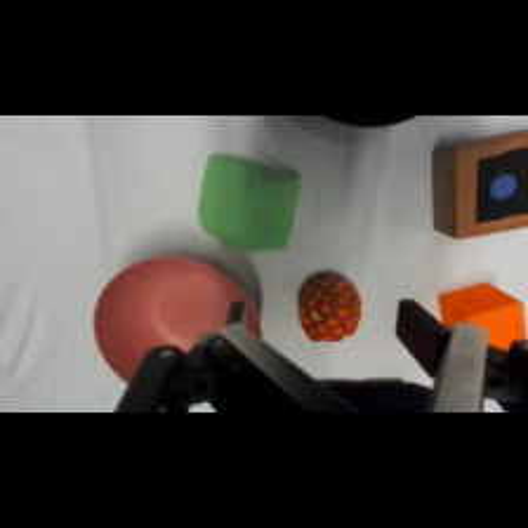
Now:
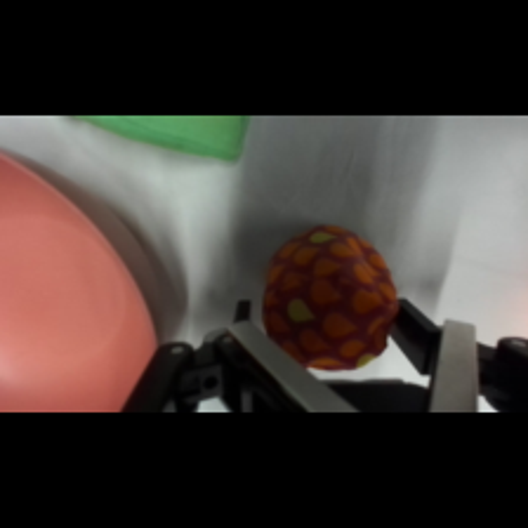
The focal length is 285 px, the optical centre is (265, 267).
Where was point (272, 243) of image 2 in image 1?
[301, 282]
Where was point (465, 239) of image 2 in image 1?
[395, 277]
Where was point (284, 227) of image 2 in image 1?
[306, 275]
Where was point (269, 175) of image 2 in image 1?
[299, 252]
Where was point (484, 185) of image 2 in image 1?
[402, 252]
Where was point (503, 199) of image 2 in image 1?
[412, 258]
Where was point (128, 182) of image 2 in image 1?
[234, 257]
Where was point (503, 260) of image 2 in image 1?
[416, 286]
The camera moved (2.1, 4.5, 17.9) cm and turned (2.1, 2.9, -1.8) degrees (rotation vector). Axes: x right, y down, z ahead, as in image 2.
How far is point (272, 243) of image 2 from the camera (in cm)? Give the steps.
Match in image 1: (301, 282)
Lens distortion: small
With the camera's turn undone = (301, 282) rotated by (-2.1, -2.9, 1.8) degrees = (286, 293)
Disparity in y = 293 − 243 = 50 px
Pixels from centre = 293 − 267 = 26 px
Depth = (focal length × move down − pixels from centre × move ahead) / disparity = (285 × 4.5 − 26 × 17.9) / 50 = (1282.5 − 465.4) / 50 = 817.1 / 50 = 16.3 cm
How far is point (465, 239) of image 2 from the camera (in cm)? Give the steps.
Match in image 1: (395, 277)
Lens distortion: small
With the camera's turn undone = (395, 277) rotated by (-2.1, -2.9, 1.8) degrees = (378, 291)
Disparity in x = 378 − 465 = -87 px
Pixels from centre = 378 − 265 = 113 px
Depth = (focal length × move right − pixels from centre × move ahead) / disparity = (285 × 2.1 − 113 × 17.9) / (-87) = (598.5 − 2022.7) / (-87) = -1424.2 / (-87) = 16.4 cm
